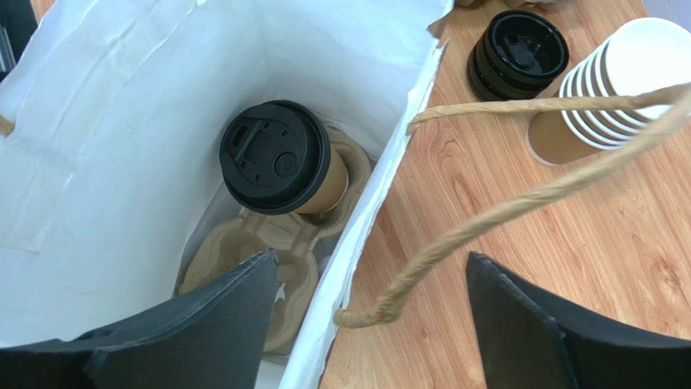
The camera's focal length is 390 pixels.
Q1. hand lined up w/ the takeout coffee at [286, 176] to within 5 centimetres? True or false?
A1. False.

